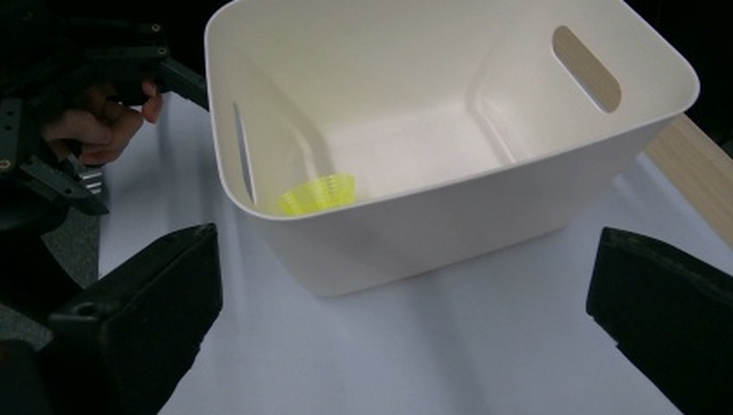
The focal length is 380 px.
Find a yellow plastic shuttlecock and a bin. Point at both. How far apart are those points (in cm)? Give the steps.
Yellow plastic shuttlecock: pixel (324, 194), depth ≈ 29.0 cm
Bin: pixel (484, 104), depth ≈ 37.9 cm
Gap across the image ≈ 18.0 cm
Depth gap = 37.9 - 29.0 = 8.9 cm
Straight-line distance = sqrt(gap across the image^2 + depth gap^2) = sqrt(18.0^2 + 8.9^2) = 20.1 cm
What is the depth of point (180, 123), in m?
0.394
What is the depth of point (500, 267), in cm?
30.6
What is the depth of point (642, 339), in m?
0.074
